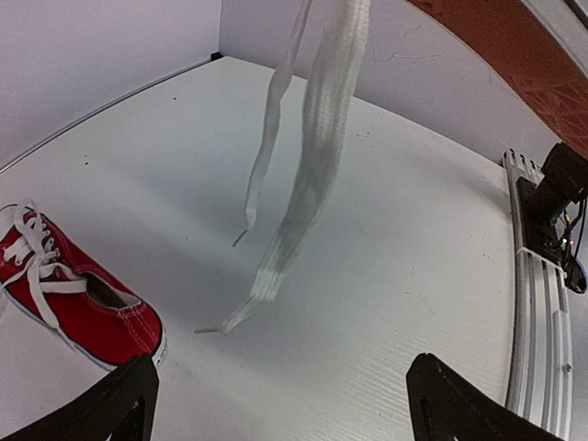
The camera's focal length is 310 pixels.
<question>Under 1 m from the camera, point [222, 130]?</question>
<answer>Yes</answer>
<question>please estimate depth for point [194, 164]
Reply in plain English.</question>
<answer>Somewhere near 0.401 m.</answer>
<question>depth from camera for point [100, 73]
Reply in plain English.</question>
<answer>0.479 m or so.</answer>
<question>Could you work out the distance between point [441, 381] and point [100, 73]? Reply in plain English.</question>
<answer>Looks like 0.647 m.</answer>
<question>Which object lies further away from the lens, point [152, 347] or point [299, 361]? Reply in plain English.</question>
<answer>That's point [299, 361].</answer>
